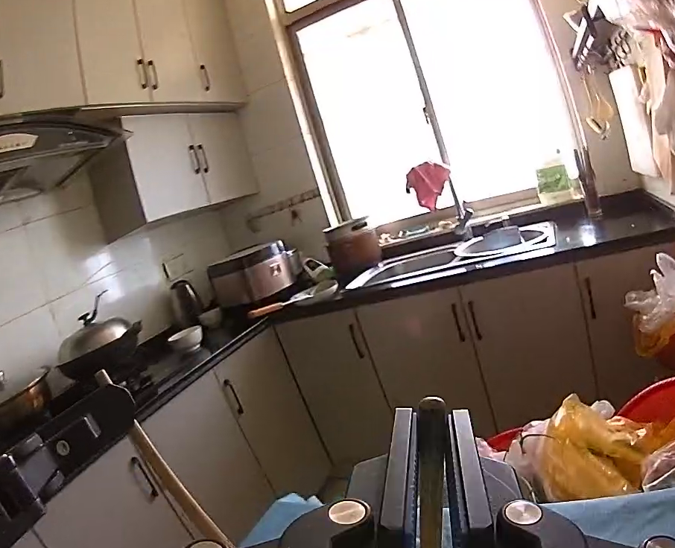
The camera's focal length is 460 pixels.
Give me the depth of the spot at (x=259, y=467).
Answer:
About 1485 mm from the camera.
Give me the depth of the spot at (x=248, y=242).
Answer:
About 2366 mm from the camera.
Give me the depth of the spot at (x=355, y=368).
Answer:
About 1638 mm from the camera.
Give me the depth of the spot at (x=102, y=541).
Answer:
About 902 mm from the camera.
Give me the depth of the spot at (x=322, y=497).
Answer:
About 1728 mm from the camera.
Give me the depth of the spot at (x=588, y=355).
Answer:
About 1251 mm from the camera.
